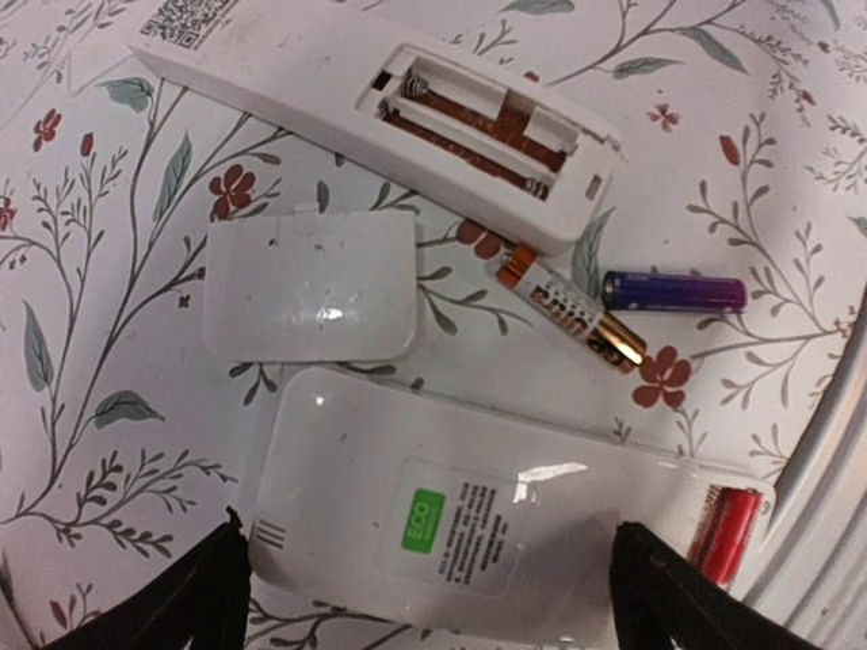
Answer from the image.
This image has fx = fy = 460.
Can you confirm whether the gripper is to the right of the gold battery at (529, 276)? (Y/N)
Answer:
N
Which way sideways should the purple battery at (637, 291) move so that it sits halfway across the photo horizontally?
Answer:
left
